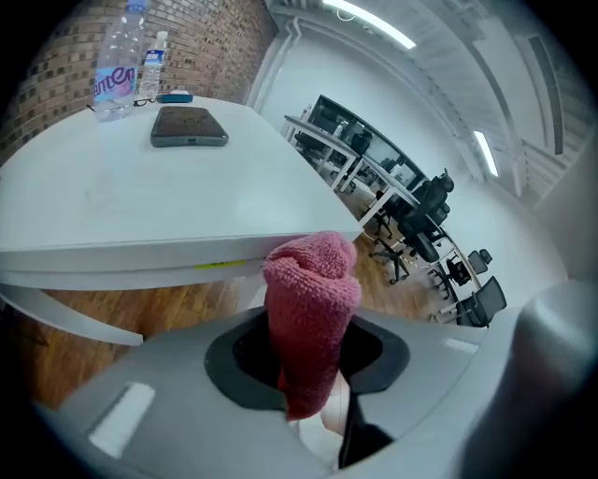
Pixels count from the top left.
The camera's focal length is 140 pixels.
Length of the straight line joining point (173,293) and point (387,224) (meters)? 2.66m
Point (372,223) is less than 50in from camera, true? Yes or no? No
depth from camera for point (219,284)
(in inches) 27in
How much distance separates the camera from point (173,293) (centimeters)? 53cm
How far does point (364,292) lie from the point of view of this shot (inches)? 44in
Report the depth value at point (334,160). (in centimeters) 302cm
